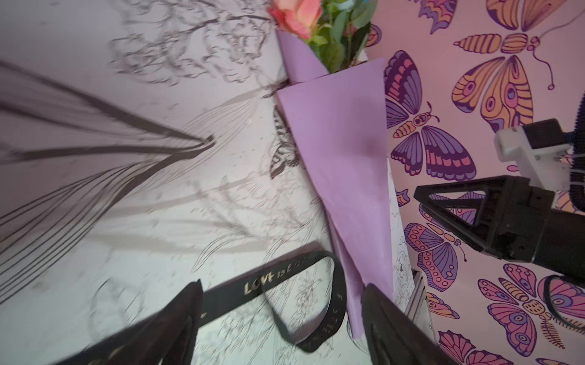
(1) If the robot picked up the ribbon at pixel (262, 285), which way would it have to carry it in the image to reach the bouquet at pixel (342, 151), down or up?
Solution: Up
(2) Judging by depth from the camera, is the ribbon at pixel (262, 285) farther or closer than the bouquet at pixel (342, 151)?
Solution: Closer
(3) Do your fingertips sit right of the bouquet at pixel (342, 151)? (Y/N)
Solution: N
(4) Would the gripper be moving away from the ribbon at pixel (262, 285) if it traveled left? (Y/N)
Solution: N
